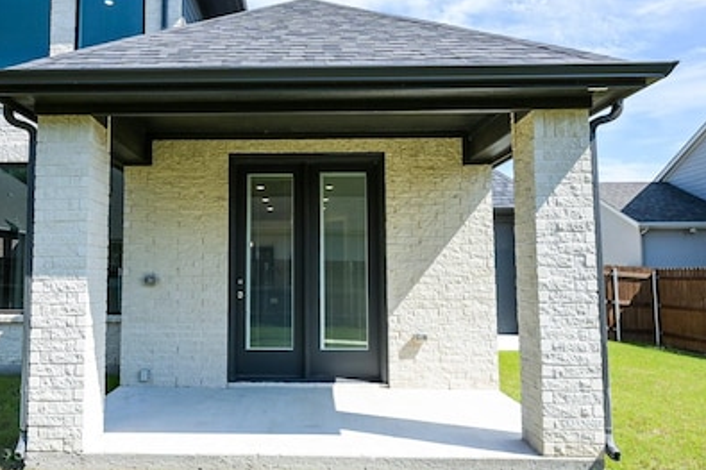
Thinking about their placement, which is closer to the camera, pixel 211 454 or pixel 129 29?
pixel 211 454

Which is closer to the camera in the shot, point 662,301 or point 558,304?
point 558,304

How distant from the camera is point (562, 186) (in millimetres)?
4077

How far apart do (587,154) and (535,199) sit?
0.48 m

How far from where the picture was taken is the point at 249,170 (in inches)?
242

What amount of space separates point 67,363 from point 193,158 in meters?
2.98

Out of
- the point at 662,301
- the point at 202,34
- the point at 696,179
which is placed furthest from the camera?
the point at 696,179

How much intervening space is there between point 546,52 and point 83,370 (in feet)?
13.1

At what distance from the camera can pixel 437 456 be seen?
384 centimetres

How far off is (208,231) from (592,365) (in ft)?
12.8

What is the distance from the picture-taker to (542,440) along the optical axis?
392 centimetres

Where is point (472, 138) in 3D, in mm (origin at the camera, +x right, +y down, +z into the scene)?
(1220, -1018, 5910)

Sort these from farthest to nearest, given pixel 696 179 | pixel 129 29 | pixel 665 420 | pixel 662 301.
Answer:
pixel 696 179 > pixel 662 301 > pixel 129 29 > pixel 665 420

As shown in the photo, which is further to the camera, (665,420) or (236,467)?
(665,420)

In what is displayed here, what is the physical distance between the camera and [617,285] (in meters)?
11.3

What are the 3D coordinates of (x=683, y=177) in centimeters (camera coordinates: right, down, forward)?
(903, -162, 1651)

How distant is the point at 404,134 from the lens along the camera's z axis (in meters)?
6.09

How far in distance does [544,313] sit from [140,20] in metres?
6.41

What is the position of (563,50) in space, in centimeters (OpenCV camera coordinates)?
(150, -134, 416)

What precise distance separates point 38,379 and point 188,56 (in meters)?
2.56

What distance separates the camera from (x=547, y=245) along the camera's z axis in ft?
13.3

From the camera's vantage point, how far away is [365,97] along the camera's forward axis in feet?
13.1

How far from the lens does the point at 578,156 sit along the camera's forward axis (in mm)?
4093
